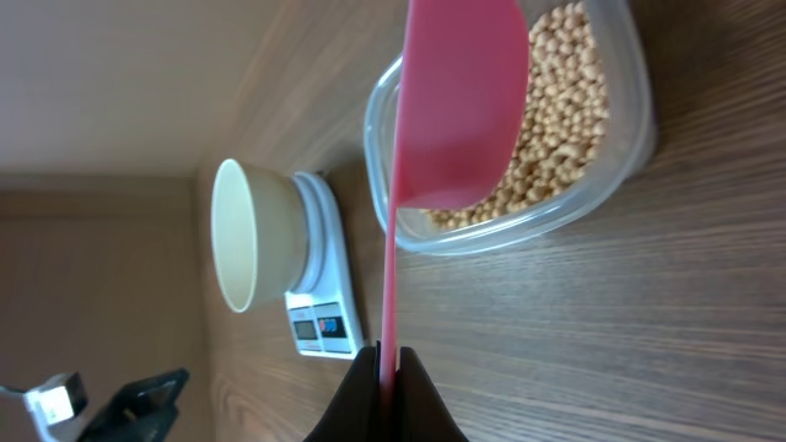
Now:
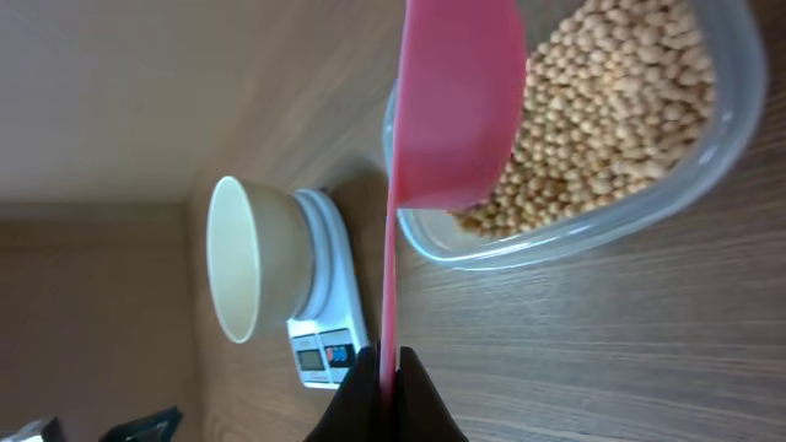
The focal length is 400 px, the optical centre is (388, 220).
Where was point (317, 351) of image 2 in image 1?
[311, 322]
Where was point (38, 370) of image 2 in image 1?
[57, 332]
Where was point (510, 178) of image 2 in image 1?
hidden
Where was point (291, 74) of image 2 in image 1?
[292, 59]
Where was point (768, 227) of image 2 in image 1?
[680, 227]
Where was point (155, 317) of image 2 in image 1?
[164, 287]
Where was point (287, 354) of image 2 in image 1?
[285, 324]
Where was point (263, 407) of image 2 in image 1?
[263, 372]
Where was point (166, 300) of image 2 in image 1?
[174, 271]
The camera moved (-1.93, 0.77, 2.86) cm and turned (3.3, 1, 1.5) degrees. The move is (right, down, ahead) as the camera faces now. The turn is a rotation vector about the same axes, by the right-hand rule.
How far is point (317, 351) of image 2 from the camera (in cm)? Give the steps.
Same point in image 1: (311, 322)
Lens distortion: small
With the camera's turn undone = (311, 322) rotated by (-3.3, -1, -1.5) degrees = (305, 349)
Parallax in x = 305 - 317 = -12 px
Pixels from centre = 305 - 388 = -83 px
Depth = (focal length × move right - pixels from centre × move ahead) / parallax = (400 × (-1.93) - (-83) × 2.86) / (-12) = (-772 - (-237.38)) / (-12) = -534.62 / (-12) = 44.6 cm
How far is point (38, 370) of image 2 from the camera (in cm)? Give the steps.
Same point in image 1: (57, 332)
Lens distortion: small
With the camera's turn undone = (57, 332) rotated by (-3.3, -1, -1.5) degrees = (42, 368)
Parallax in x = 42 - 38 = 4 px, too small to triangulate
Depth by eye ≈ 86.5 cm
